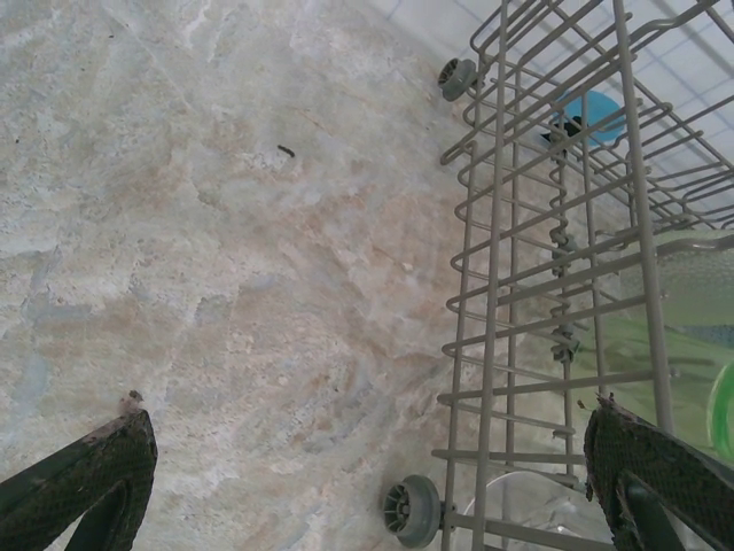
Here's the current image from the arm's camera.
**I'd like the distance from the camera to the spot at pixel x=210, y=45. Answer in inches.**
It's about 11.3 in away.

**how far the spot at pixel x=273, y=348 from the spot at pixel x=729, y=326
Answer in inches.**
Approximately 15.1 in.

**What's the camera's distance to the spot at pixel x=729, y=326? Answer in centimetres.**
Depth: 37.7 cm.

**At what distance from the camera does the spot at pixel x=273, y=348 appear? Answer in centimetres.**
Maybe 24.9 cm.

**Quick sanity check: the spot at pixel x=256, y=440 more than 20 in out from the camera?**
No.

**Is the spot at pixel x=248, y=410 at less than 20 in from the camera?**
Yes.

